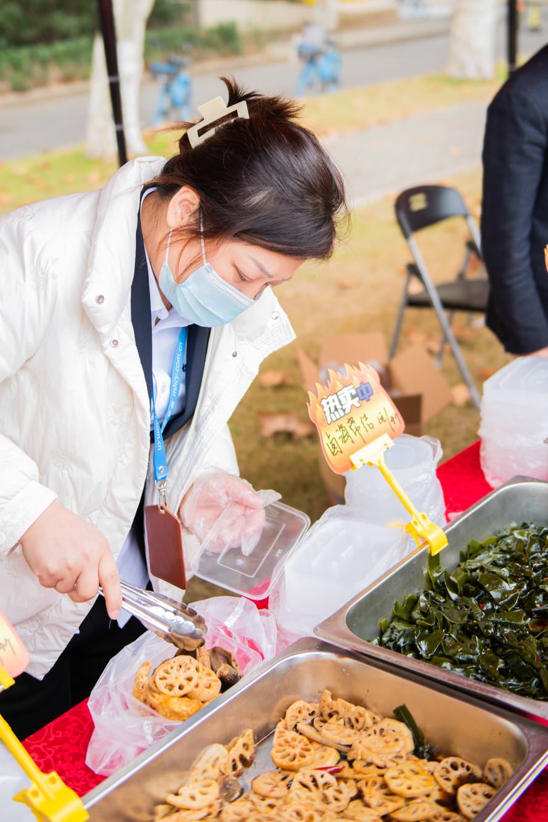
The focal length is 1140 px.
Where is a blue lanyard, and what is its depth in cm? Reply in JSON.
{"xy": [173, 397], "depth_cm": 142.2}
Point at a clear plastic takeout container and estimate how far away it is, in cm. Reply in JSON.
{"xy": [259, 557], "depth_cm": 134.6}
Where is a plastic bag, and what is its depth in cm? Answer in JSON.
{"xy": [121, 671], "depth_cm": 119.0}
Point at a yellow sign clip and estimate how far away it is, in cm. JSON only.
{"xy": [417, 518], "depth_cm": 133.3}
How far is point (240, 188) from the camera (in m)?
1.241
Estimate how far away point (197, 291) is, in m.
1.319
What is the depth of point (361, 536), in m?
1.358
